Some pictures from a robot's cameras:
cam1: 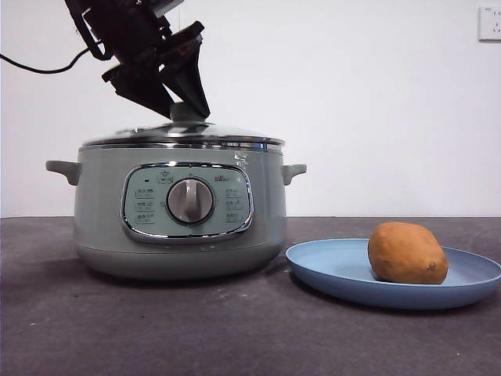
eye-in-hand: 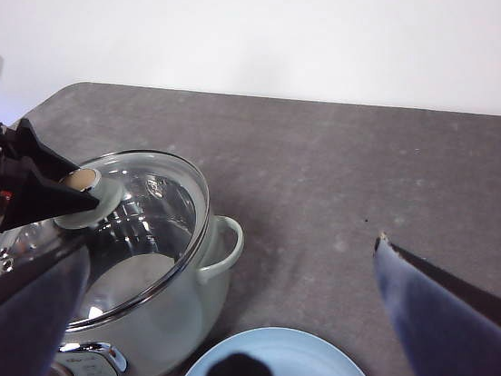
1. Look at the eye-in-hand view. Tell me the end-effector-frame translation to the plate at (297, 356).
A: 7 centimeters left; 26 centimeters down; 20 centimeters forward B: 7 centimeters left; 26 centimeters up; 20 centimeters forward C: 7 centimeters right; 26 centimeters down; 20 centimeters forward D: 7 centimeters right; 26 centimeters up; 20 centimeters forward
C: 7 centimeters right; 26 centimeters down; 20 centimeters forward
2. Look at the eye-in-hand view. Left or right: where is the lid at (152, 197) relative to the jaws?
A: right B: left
B: left
